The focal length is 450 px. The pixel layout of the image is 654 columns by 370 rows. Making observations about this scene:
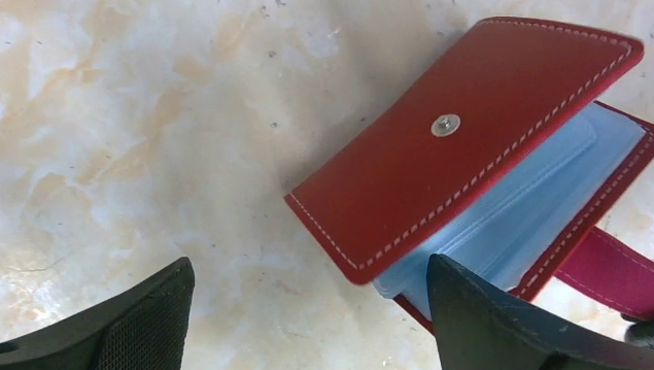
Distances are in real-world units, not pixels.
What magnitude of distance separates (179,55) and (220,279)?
8.5 centimetres

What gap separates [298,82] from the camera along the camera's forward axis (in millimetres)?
172

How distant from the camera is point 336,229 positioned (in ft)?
0.447

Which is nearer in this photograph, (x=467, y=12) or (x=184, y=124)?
(x=184, y=124)

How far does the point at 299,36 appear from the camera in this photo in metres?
0.170

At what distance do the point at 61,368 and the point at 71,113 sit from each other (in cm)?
11.0

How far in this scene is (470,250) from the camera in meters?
0.152

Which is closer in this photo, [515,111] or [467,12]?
[515,111]

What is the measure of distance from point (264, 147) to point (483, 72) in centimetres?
8.2

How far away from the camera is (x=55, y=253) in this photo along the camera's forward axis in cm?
15.3

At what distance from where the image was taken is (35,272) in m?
0.152

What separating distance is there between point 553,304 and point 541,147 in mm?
102

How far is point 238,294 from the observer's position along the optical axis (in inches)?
6.81

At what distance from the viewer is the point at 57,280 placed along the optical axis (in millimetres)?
154

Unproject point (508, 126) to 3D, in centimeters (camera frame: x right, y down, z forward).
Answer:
(5.2, -1.7, 13.1)

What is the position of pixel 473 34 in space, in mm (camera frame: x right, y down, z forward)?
(56, -57, 175)

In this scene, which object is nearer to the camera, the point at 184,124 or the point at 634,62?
the point at 634,62

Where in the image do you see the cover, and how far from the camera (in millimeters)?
(487, 95), 144 millimeters
